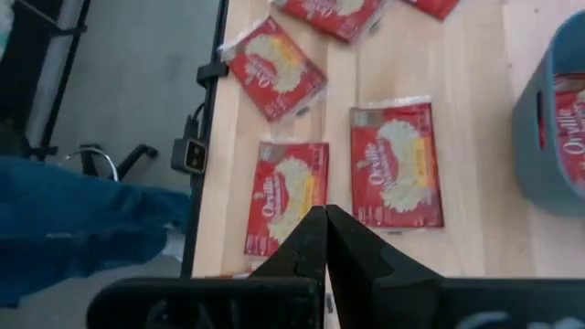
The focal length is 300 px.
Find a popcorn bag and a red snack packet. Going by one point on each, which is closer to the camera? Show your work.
Popcorn bag: pixel (289, 190), depth ≈ 39.7 cm
Red snack packet: pixel (279, 76), depth ≈ 44.7 cm
Compare the depths: 39.7 < 44.7
Answer: popcorn bag
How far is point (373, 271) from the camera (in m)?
0.060
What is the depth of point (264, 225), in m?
0.395
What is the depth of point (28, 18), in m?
1.745
